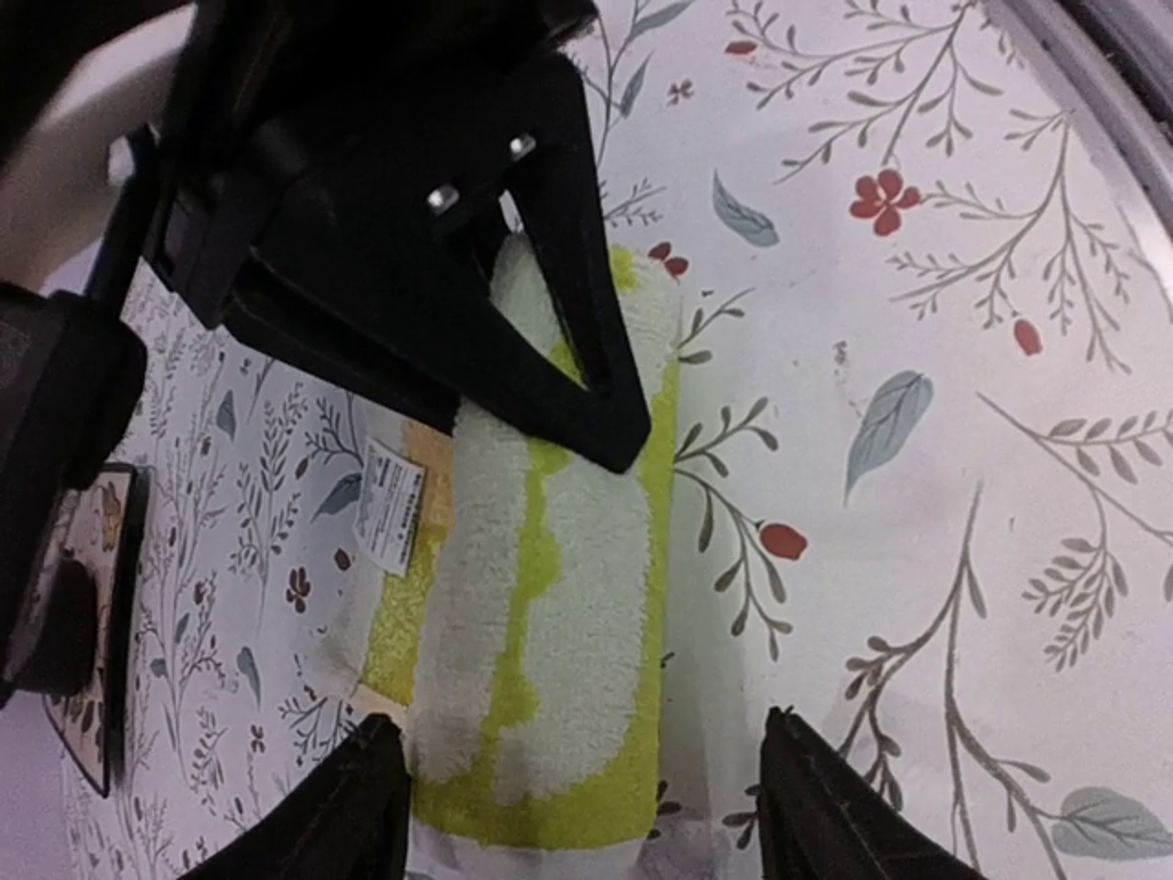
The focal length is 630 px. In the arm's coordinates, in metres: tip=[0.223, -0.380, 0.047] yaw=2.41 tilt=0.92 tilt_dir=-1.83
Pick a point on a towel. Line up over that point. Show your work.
Towel: pixel (515, 640)
Spot straight below the gripper: (583, 746)
Error right in the picture ≈ -0.008 m
Error up in the picture ≈ 0.017 m
Picture right, in the arm's axes = (cos(yaw), sin(yaw)) = (cos(2.41), sin(2.41)) = (-0.744, 0.668)
Picture up, in the arm's axes = (-sin(yaw), cos(yaw)) = (-0.668, -0.744)
Move = error right * picture right + error up * picture up = -0.008 * (-0.744, 0.668) + 0.017 * (-0.668, -0.744) = (-0.005, -0.018) m
Goal = tip + move = (0.223, -0.380) + (-0.005, -0.018) = (0.218, -0.398) m
Length of the move = sqrt((-0.005)^2 + (-0.018)^2) = 0.019 m
Already lined up (within 0.02 m)? 0.019 < 0.02, so yes
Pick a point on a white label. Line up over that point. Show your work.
White label: pixel (393, 481)
Spot straight below the gripper: (583, 746)
Error right in the picture ≈ -0.077 m
Error up in the picture ≈ 0.061 m
Picture right, in the arm's axes = (cos(yaw), sin(yaw)) = (cos(2.41), sin(2.41)) = (-0.744, 0.668)
Picture up, in the arm's axes = (-sin(yaw), cos(yaw)) = (-0.668, -0.744)
Move = error right * picture right + error up * picture up = -0.077 * (-0.744, 0.668) + 0.061 * (-0.668, -0.744) = (0.017, -0.097) m
Goal = tip + move = (0.223, -0.380) + (0.017, -0.097) = (0.240, -0.477) m
Length of the move = sqrt(0.017^2 + (-0.097)^2) = 0.098 m
Already lined up (within 0.02 m)? 0.098 >= 0.02, so no
